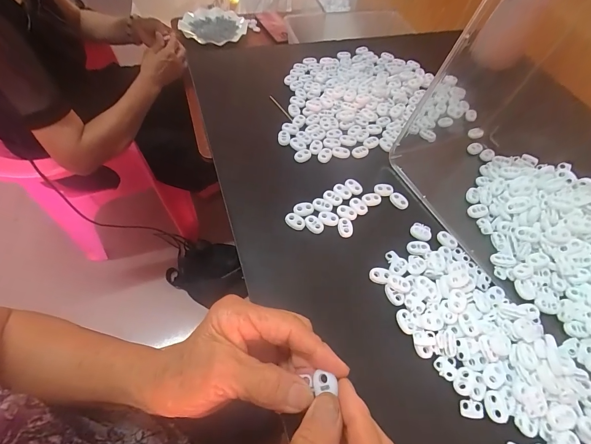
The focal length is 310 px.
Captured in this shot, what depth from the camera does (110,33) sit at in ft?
2.87

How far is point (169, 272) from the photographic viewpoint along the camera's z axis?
3.417ft

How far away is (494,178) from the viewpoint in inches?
14.50

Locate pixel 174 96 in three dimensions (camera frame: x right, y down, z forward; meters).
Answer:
(-0.286, -0.298, 0.725)

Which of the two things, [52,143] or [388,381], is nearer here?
[388,381]

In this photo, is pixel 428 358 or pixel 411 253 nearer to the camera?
pixel 428 358

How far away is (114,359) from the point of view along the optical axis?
22.3 centimetres

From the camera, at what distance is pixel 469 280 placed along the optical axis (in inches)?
11.60

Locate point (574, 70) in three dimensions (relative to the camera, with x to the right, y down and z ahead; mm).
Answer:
(296, -160, 324)

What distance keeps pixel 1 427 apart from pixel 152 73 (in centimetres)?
71.8

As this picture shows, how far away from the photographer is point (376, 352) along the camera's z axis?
27.9 cm

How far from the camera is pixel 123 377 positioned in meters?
0.21

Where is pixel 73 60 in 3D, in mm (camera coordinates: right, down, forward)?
(-526, -381, 725)

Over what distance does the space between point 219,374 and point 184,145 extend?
0.76m

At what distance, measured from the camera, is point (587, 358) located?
269 mm

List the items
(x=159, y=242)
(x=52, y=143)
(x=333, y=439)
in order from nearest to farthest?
(x=333, y=439)
(x=52, y=143)
(x=159, y=242)

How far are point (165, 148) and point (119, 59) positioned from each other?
378 millimetres

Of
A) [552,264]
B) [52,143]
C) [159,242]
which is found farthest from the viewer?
[159,242]

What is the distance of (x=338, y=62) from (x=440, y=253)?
34.8cm

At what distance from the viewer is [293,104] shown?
42.6 centimetres

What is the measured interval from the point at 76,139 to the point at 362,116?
0.56 m

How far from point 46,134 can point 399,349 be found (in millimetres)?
696

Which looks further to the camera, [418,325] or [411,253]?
[411,253]
